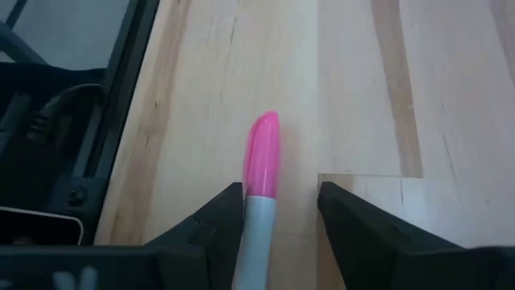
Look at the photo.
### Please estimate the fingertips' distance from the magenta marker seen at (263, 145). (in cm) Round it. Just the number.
3

